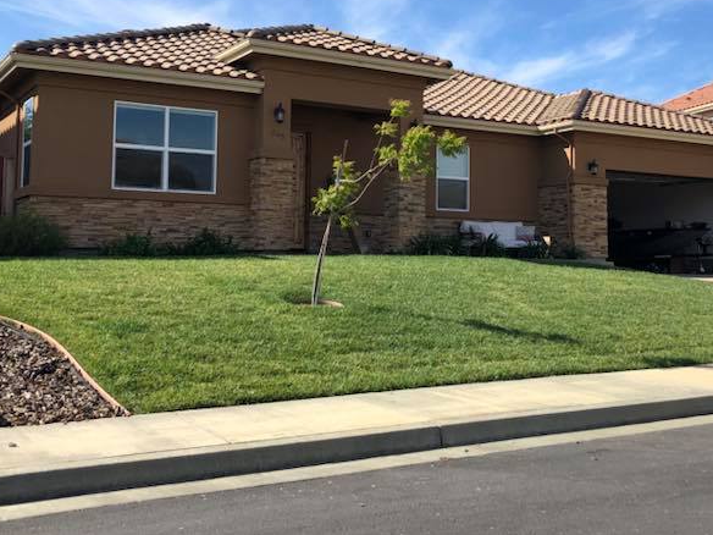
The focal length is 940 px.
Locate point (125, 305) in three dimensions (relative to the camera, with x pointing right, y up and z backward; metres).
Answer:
(-2.61, -0.43, -10.94)

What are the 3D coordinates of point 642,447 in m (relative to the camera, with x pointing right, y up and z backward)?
(2.28, -1.44, -7.43)

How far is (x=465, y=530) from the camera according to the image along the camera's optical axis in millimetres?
5341

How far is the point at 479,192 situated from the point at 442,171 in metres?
1.02

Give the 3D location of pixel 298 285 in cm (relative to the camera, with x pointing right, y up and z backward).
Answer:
(-77, -23, -1277)

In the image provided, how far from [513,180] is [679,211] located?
7827 millimetres

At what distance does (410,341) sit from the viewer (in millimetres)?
10820

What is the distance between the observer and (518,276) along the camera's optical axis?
15.4 meters

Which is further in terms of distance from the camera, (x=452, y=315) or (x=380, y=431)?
(x=452, y=315)

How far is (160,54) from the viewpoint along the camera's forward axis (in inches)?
714

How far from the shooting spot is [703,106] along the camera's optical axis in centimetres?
3468

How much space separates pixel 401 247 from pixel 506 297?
5560 millimetres

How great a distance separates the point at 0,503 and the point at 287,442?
195cm

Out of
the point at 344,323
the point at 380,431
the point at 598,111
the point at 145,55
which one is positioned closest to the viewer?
the point at 380,431

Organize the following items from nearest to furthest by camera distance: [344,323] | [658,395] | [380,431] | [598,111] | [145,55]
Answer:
[380,431]
[658,395]
[344,323]
[145,55]
[598,111]

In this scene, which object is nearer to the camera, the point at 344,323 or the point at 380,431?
the point at 380,431

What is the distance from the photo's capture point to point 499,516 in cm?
561

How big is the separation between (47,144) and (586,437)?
1188 cm

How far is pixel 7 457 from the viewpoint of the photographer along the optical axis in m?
6.71

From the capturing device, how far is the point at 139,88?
56.7 ft

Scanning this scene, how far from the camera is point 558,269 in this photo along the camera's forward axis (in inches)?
668

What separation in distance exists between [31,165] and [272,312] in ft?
25.1
